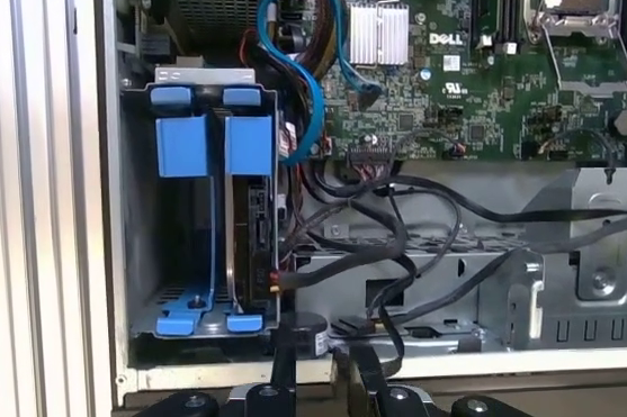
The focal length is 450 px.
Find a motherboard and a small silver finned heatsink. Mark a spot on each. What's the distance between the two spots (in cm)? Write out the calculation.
Motherboard: pixel (504, 75), depth ≈ 34.4 cm
Small silver finned heatsink: pixel (379, 27), depth ≈ 32.5 cm
Difference in the image plane ≈ 10.5 cm
Depth difference = 34.4 - 32.5 = 1.9 cm
Total distance = √(difference in the image plane² + depth difference²) = √(10.5² + 1.9²) = 10.7 cm
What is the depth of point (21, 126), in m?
0.340
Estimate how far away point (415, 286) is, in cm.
27.2
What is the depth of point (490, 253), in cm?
27.6
